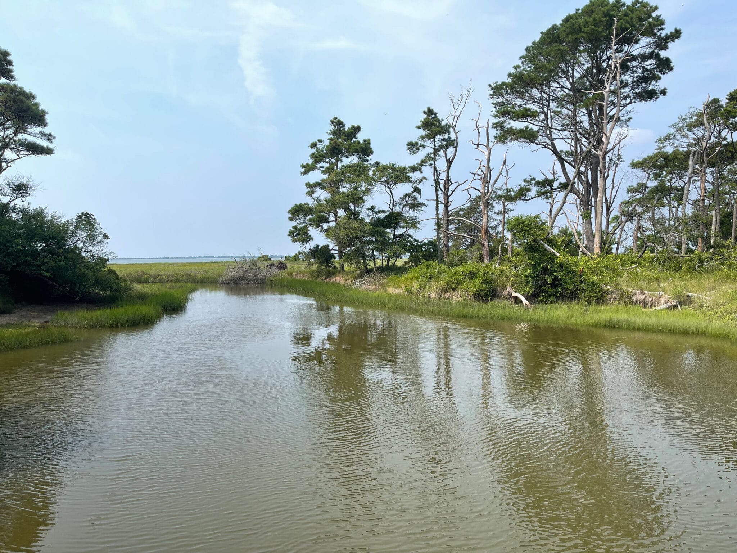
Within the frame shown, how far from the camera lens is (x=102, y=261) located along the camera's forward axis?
1480 cm

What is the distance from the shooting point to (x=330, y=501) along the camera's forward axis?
3850 mm

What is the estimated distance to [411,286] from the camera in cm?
1966

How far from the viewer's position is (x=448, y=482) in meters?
4.18

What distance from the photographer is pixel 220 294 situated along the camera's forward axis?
24.5 meters

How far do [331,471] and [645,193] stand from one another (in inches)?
1013

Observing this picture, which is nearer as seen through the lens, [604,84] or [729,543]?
[729,543]

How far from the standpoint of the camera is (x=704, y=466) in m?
4.52

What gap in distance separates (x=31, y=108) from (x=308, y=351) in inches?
607

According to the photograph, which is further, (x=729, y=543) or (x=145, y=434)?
(x=145, y=434)

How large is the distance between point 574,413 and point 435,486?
2.83 meters

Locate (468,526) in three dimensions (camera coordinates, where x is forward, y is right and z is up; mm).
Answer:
(3521, 745, -1858)

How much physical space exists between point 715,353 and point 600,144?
14.7 metres

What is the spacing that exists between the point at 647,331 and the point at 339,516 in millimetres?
10658

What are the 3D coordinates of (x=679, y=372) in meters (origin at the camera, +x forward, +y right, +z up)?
(7.91, 5.19, -1.60)

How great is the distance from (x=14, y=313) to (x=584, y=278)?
16.5 m

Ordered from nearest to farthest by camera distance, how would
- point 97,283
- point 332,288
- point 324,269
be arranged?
1. point 97,283
2. point 332,288
3. point 324,269

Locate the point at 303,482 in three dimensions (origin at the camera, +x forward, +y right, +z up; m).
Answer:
(4.15, -0.57, -1.81)

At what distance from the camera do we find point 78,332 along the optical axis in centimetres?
1148

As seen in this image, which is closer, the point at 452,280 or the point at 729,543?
the point at 729,543

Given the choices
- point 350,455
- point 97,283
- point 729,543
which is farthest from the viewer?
point 97,283

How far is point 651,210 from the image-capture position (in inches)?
880

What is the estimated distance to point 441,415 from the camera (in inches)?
237
